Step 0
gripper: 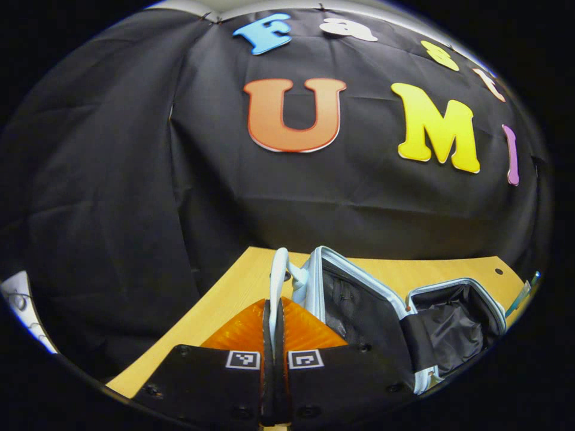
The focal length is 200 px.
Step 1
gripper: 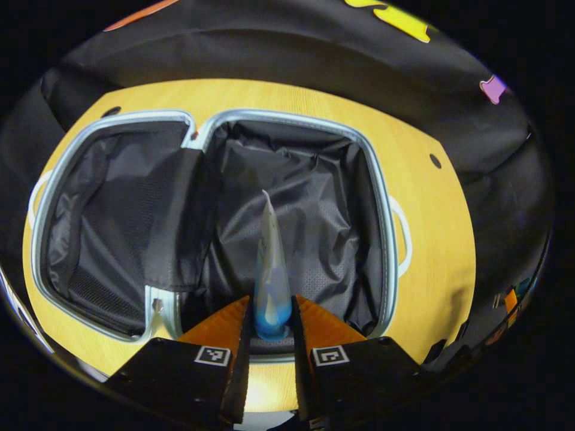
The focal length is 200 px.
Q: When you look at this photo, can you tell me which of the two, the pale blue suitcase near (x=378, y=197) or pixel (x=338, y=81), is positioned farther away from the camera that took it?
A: Pixel (x=338, y=81).
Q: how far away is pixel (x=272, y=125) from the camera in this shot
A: 232 mm.
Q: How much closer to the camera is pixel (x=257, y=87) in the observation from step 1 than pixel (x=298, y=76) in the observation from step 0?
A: 76 mm.
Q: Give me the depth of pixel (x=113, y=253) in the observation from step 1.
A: 134 mm.
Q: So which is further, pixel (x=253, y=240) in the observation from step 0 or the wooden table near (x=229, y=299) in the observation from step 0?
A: Pixel (x=253, y=240) in the observation from step 0.
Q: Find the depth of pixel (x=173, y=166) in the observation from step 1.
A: 172 mm.
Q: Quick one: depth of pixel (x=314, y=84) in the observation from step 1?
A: 358 mm.
